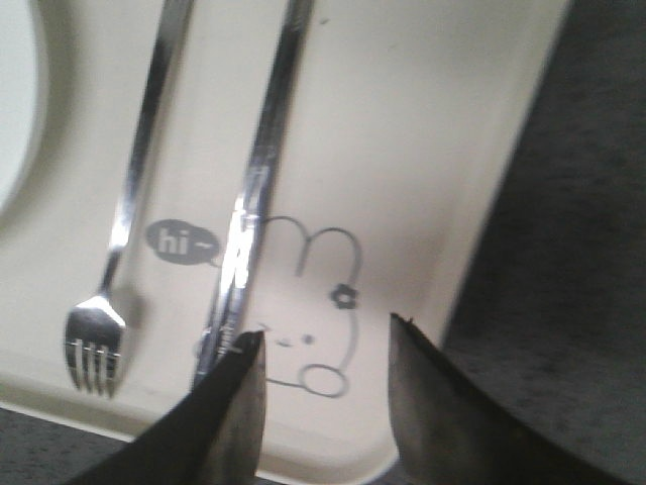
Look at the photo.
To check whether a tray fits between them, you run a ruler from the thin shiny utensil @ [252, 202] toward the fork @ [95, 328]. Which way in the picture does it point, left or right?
left

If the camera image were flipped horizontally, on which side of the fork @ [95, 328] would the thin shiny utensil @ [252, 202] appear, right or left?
left

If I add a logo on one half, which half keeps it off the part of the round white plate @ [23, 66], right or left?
right

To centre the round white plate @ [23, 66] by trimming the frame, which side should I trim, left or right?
right

